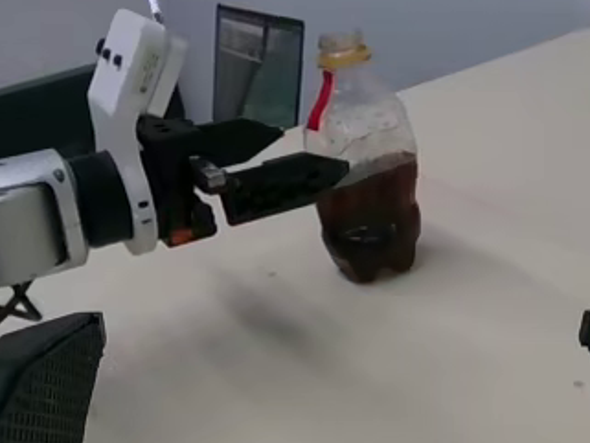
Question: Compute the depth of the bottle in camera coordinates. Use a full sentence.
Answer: The camera sees the bottle at a depth of 41.9 cm.

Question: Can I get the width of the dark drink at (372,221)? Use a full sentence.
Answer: The true width of the dark drink at (372,221) is 6.1 cm.

